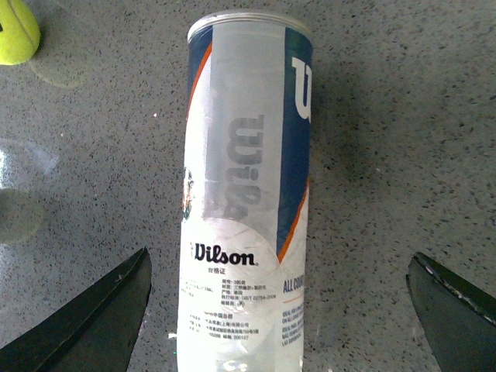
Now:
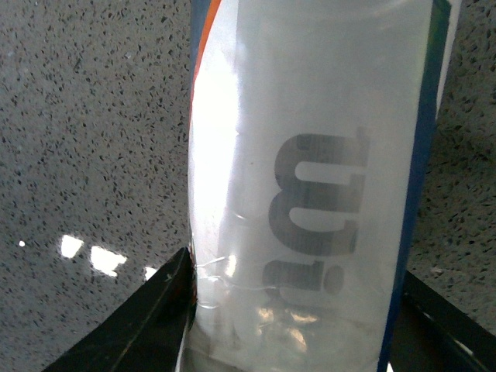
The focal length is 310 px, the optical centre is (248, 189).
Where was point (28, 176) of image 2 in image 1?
[101, 199]
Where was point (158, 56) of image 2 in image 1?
[171, 112]
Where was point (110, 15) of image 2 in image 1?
[143, 95]
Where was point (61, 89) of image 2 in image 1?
[118, 142]
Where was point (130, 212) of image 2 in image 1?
[164, 207]
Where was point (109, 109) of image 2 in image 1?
[147, 148]
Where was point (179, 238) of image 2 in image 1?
hidden
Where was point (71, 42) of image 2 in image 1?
[122, 115]
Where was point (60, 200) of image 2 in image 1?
[122, 210]
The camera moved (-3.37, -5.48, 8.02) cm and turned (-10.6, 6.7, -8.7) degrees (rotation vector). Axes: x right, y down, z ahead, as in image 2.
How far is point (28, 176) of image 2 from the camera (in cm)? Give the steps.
In image 1: (101, 199)
Lens distortion: small
With the camera's turn undone = (101, 199) rotated by (10.6, -6.7, 8.7) degrees = (55, 113)
Shift in y = 113 - 176 = -63 px
Pixels from centre = 113 - 189 = -76 px
Depth = (focal length × move down - pixels from centre × move ahead) / shift = (310 × (-5.48) - (-76) × 8.02) / (-63) = (-1698.8 - (-609.52)) / (-63) = -1089.28 / (-63) = 17.3 cm
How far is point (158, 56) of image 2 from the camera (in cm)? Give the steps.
In image 1: (171, 112)
Lens distortion: small
With the camera's turn undone = (171, 112) rotated by (10.6, -6.7, 8.7) degrees = (143, 28)
Shift in y = 28 - 56 = -28 px
Pixels from centre = 28 - 189 = -161 px
Depth = (focal length × move down - pixels from centre × move ahead) / shift = (310 × (-5.48) - (-161) × 8.02) / (-28) = (-1698.8 - (-1291.22)) / (-28) = -407.58 / (-28) = 14.6 cm
